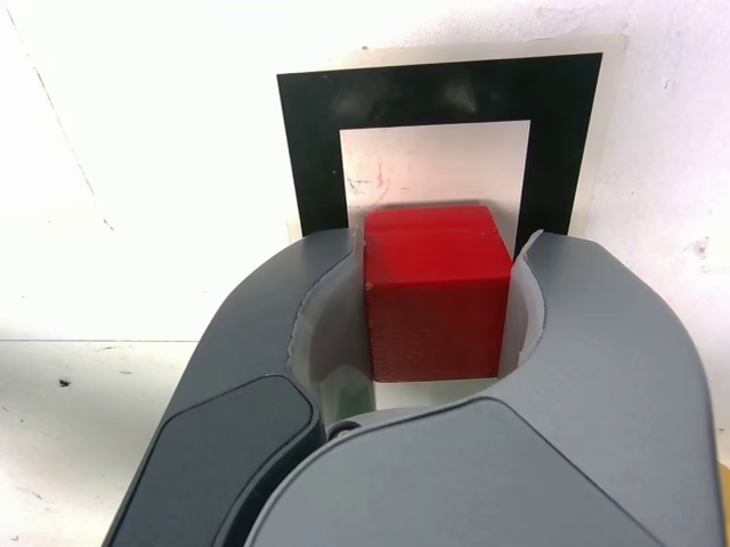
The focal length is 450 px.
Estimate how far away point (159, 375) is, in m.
0.219
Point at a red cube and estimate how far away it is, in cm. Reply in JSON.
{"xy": [437, 262], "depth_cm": 12.1}
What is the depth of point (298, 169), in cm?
15.6
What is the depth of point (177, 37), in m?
0.136
